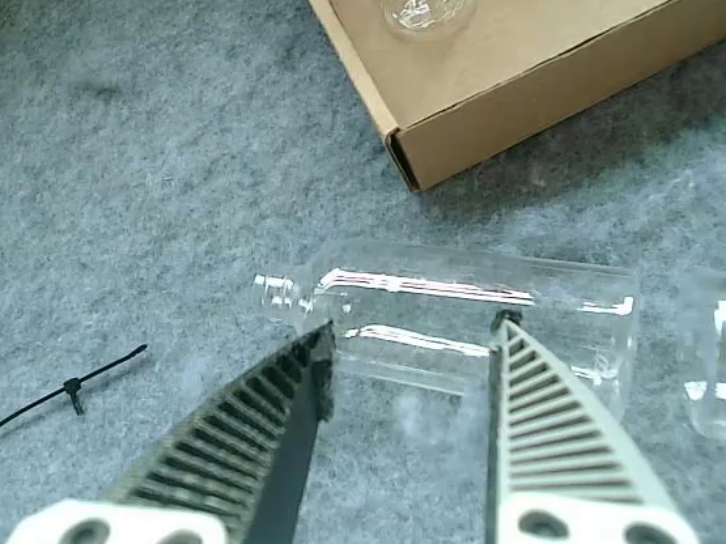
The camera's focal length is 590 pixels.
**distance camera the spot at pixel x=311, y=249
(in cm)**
22 centimeters

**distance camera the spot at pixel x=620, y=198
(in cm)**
19 centimeters

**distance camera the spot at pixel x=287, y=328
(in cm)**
21 centimeters

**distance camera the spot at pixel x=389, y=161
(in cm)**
22 centimeters

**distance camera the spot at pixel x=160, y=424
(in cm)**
21 centimeters

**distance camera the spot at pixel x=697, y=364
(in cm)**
17 centimeters

